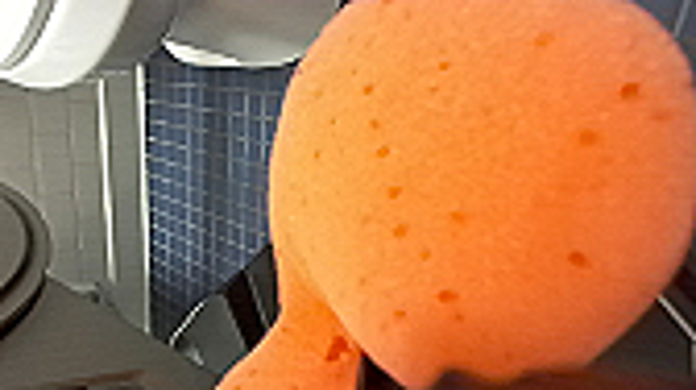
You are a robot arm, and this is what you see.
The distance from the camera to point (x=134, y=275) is 44.1 in.
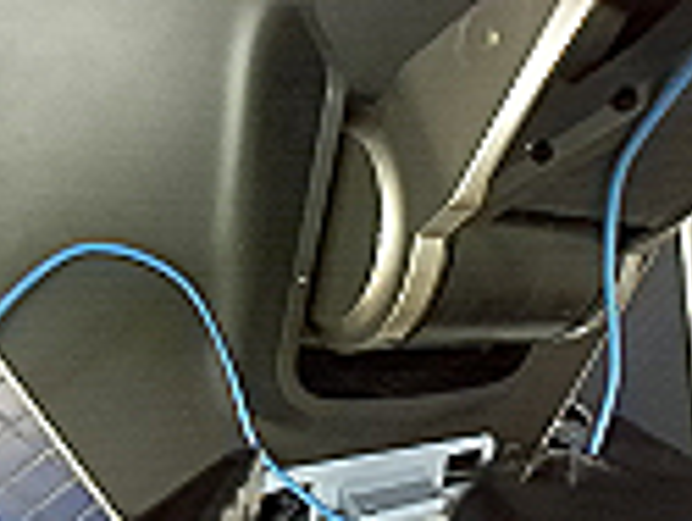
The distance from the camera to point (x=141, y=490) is 10.1 in.
